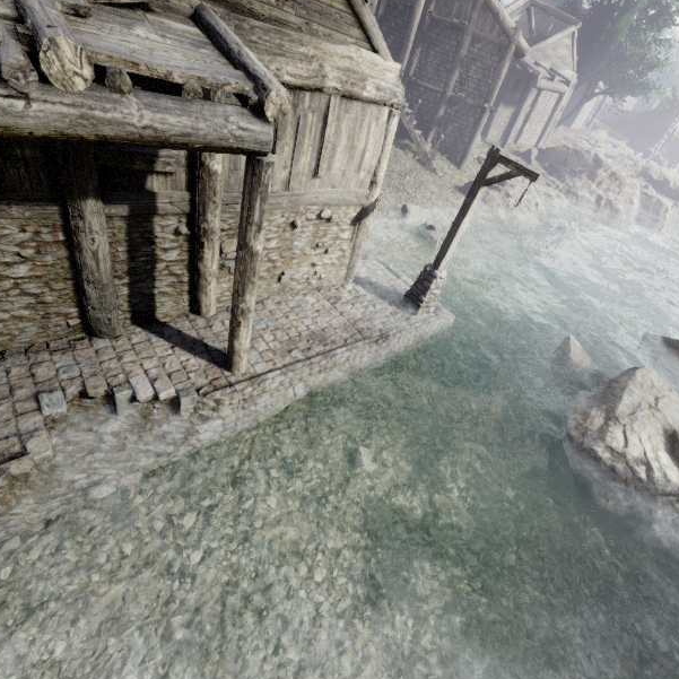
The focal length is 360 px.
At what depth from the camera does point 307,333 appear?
378 inches

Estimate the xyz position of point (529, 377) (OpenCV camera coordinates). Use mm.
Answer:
(6524, 1313, 12291)

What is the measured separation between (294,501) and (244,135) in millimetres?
6592

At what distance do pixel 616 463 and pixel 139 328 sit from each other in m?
11.6

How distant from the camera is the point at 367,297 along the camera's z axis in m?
11.7

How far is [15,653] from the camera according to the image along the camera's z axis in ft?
17.0

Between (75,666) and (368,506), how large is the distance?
16.8 feet

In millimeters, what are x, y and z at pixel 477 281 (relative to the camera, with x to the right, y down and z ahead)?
(6103, -2549, 15783)

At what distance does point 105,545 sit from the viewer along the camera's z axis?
623cm

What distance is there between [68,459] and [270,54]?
8.17m

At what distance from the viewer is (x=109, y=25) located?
4132mm

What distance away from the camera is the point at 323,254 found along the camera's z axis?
1062 centimetres

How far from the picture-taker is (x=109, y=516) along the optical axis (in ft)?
21.4

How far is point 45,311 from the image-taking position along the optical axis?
6.88 meters

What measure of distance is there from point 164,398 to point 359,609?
17.0 feet

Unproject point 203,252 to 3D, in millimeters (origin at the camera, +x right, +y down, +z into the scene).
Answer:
(-2899, -1871, 7785)

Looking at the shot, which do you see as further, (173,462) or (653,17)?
(653,17)

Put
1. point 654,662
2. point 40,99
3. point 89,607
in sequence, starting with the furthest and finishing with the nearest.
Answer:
point 654,662, point 89,607, point 40,99

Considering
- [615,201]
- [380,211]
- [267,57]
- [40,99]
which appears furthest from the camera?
[615,201]

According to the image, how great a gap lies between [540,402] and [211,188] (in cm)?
1121

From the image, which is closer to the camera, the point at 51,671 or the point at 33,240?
the point at 51,671

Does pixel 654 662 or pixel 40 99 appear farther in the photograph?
pixel 654 662

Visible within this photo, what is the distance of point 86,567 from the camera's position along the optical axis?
236 inches
